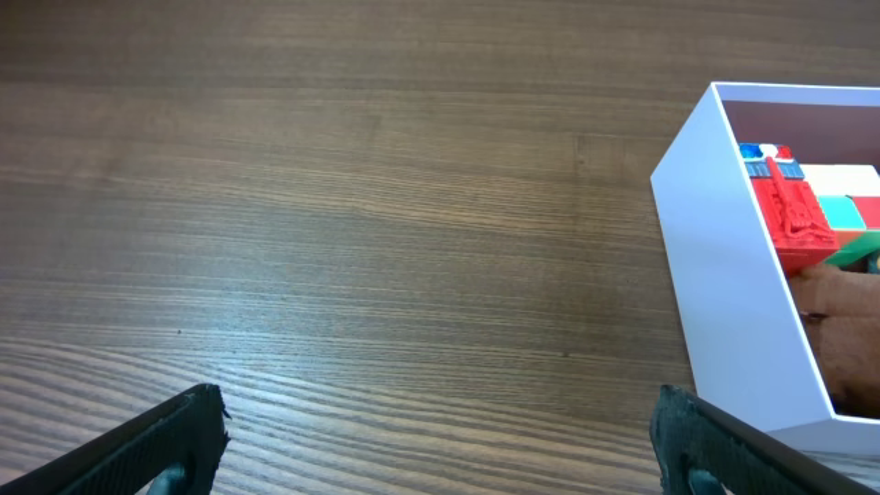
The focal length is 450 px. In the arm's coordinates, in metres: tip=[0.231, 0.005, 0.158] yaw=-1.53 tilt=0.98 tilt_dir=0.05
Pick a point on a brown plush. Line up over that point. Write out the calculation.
Brown plush: at (835, 294)
Going straight down, the gripper lands at: (441, 466)
Error right in the picture ≈ 0.204 m
Error up in the picture ≈ 0.078 m
Picture right, in the arm's axes = (cos(yaw), sin(yaw)) = (cos(-1.53), sin(-1.53)) = (0.041, -0.999)
Picture up, in the arm's axes = (-sin(yaw), cos(yaw)) = (0.999, 0.041)
Move = error right · picture right + error up · picture up = 0.204 · (0.041, -0.999) + 0.078 · (0.999, 0.041) = (0.086, -0.201) m
New position = tip + move = (0.231, 0.005) + (0.086, -0.201) = (0.317, -0.196) m
Distance to move = √(0.086² + (-0.201)²) = 0.219 m
Already lined up (within 0.02 m)? 0.219 ≥ 0.02, so no
